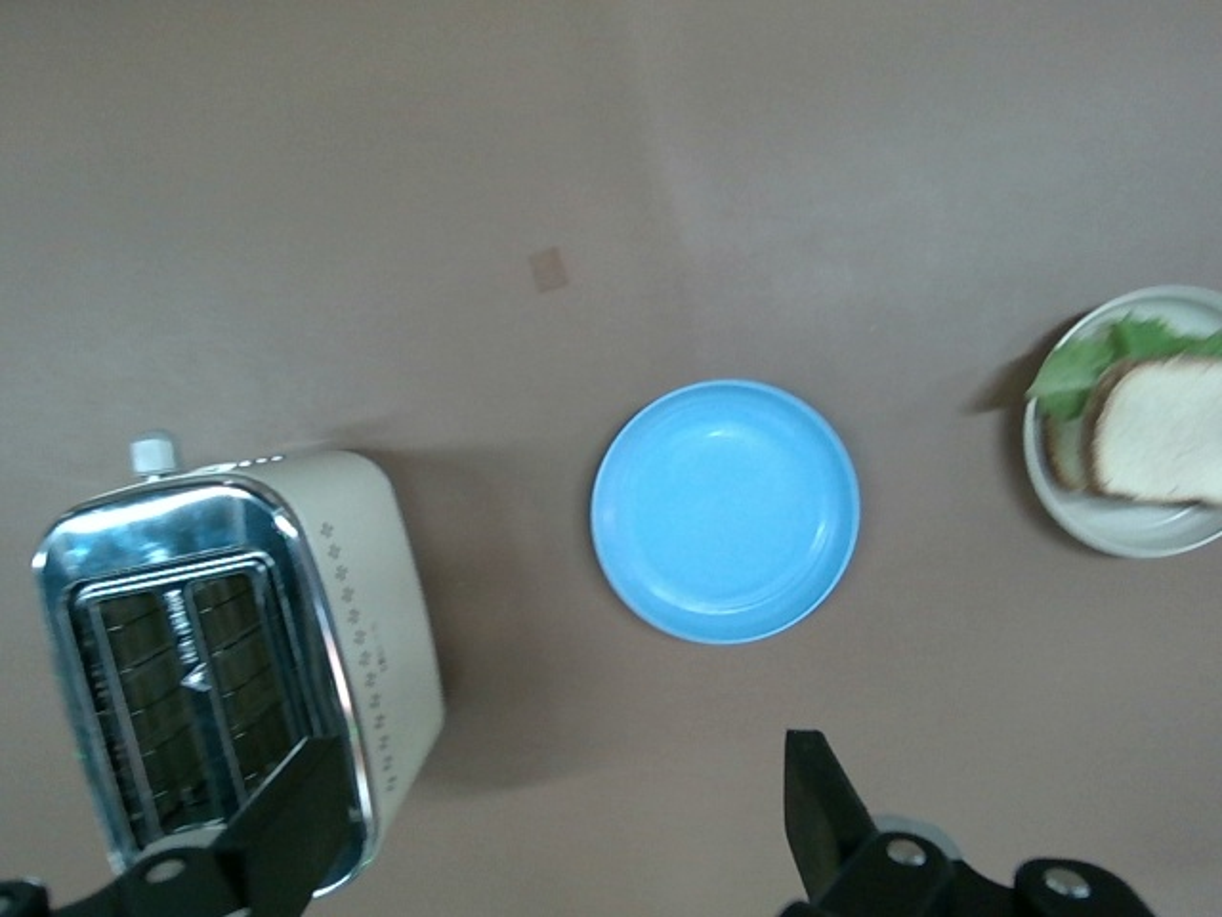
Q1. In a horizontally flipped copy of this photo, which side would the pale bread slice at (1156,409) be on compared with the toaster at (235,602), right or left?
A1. Left

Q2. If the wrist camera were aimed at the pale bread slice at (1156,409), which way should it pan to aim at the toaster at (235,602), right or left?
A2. Left

